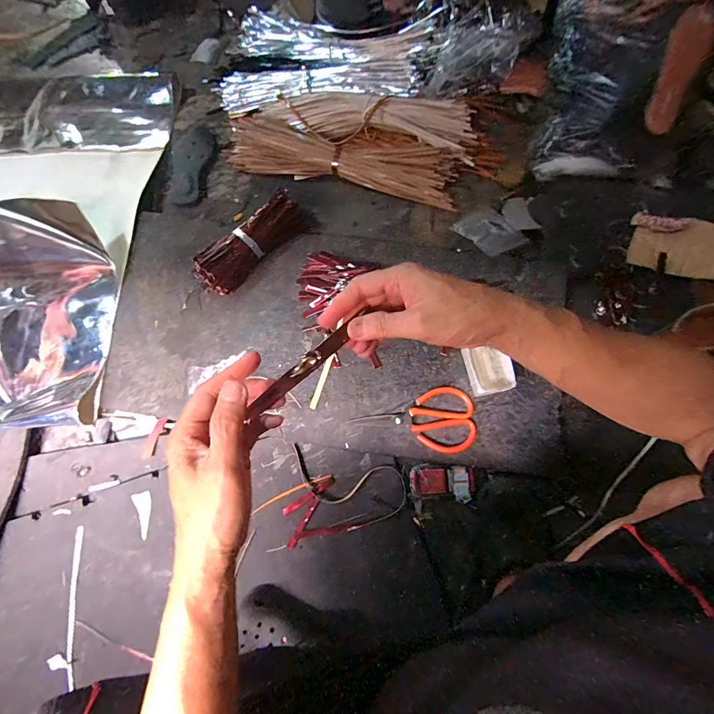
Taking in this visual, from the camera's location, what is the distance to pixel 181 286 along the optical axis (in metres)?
0.756

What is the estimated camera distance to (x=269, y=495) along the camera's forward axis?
650mm

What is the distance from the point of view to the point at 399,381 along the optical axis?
674 mm

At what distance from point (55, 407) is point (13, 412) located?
92mm

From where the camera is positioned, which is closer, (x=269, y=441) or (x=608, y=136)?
(x=269, y=441)

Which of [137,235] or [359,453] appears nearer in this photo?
[359,453]

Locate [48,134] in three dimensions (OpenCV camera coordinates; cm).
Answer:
(-78.4, -56.5, 91.1)

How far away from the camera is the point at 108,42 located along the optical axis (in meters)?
1.096

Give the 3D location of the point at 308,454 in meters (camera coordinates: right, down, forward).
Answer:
(-0.088, 0.177, 0.654)

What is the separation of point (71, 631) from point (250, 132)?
1.009m

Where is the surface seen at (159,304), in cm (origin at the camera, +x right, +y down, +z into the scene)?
(-40.6, -10.9, 74.0)

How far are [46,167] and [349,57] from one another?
790 mm

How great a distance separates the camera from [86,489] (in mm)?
653

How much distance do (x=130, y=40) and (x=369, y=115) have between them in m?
0.913

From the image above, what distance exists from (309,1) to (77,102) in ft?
2.309

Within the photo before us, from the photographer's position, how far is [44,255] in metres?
0.727

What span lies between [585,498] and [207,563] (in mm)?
637

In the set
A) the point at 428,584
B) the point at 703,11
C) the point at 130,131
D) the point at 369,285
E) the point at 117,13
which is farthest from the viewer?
the point at 117,13

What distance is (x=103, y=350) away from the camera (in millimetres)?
724

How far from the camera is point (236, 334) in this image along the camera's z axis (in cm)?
72.5

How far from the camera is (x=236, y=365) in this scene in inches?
11.44

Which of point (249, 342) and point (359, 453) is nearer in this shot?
point (359, 453)

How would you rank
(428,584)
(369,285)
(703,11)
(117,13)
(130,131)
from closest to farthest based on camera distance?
(369,285), (428,584), (703,11), (130,131), (117,13)
